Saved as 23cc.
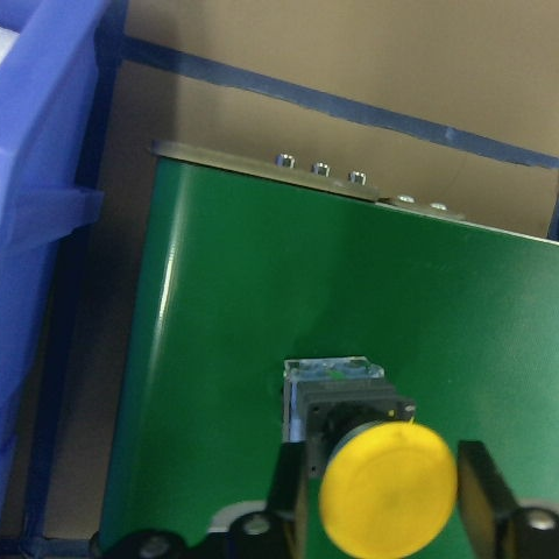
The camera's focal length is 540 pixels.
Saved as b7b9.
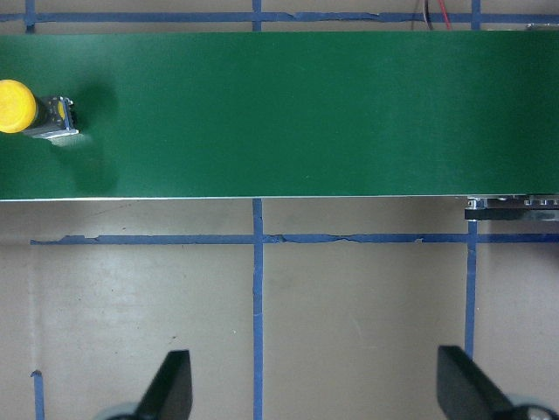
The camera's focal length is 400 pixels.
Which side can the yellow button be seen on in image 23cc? Right
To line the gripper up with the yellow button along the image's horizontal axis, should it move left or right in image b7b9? Left
